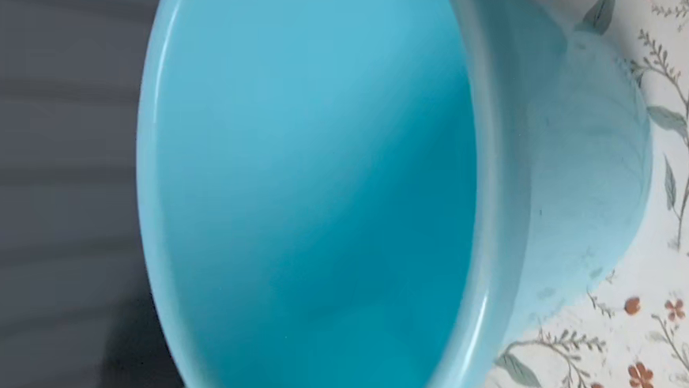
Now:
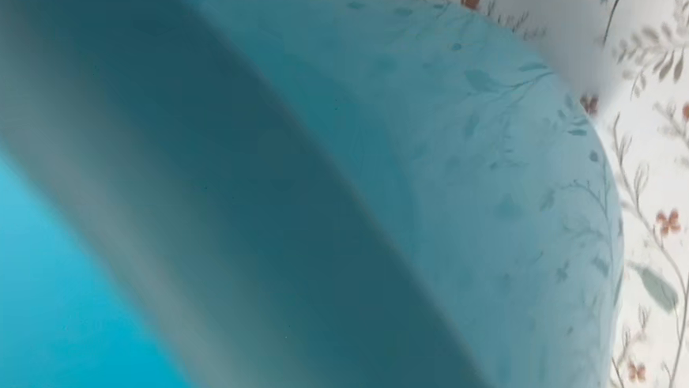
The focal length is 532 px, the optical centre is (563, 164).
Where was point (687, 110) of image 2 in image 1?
out of view
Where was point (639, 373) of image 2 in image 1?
out of view
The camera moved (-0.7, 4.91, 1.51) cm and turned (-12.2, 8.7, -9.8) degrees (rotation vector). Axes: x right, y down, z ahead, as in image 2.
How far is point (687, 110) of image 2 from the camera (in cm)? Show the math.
Match in image 1: out of view, so can't triangulate
Depth by eye ≈ 28.6 cm
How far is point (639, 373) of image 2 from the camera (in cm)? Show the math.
Match in image 1: out of view, so can't triangulate
Depth by eye ≈ 31.5 cm
